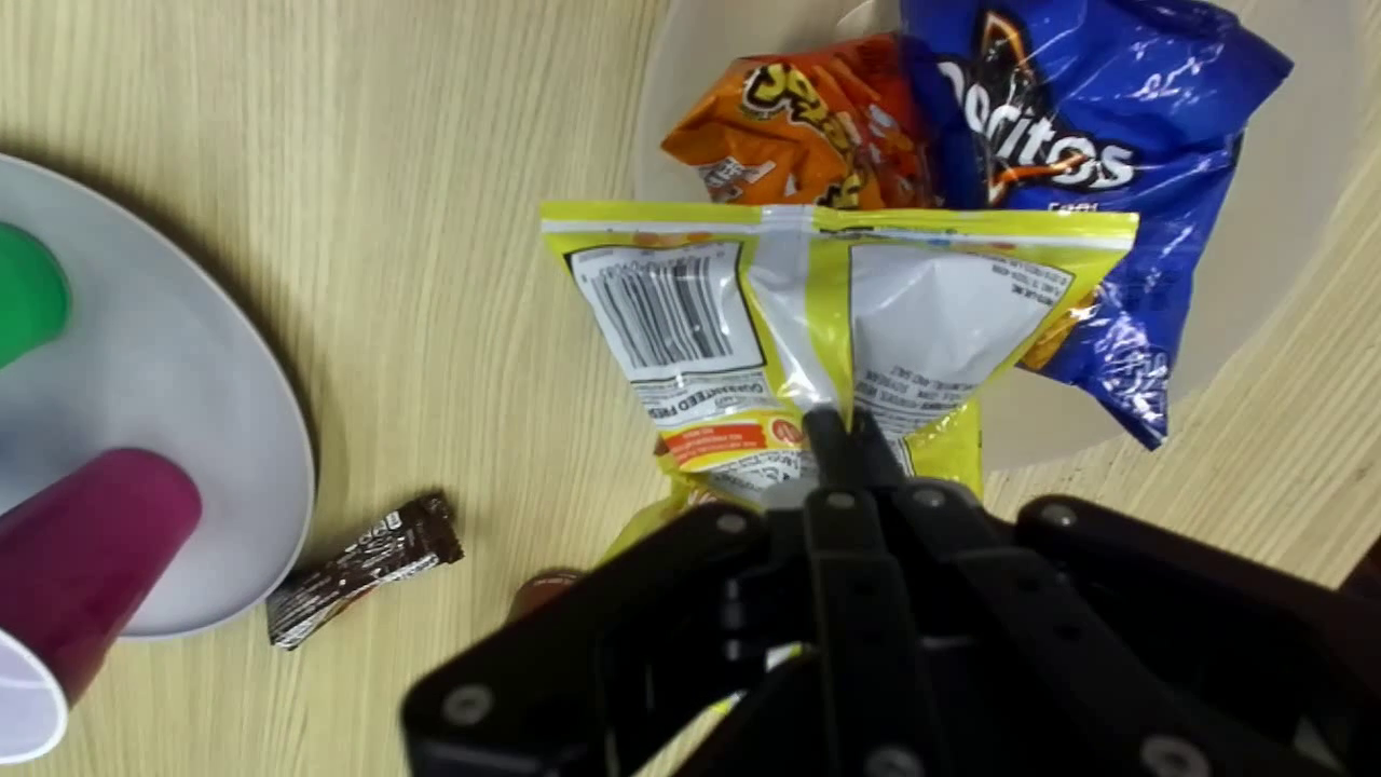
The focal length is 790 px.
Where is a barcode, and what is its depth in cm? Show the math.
Pixel: (659, 300)
Edge pixels: (609, 320), (719, 303)
Size in pixels = √((719 - 609)² + (320 - 303)²) = 111 px
Real size ≈ 2.3 cm
Distance from the camera = focal length · real size / size in pixels = 790 · 2.3 / 111 = 16.4 cm
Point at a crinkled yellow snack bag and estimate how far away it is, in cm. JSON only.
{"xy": [779, 309], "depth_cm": 15.6}
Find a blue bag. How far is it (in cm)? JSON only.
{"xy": [1091, 98], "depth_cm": 21.8}
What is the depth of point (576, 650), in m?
0.094
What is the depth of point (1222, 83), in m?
0.210
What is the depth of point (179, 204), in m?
0.344
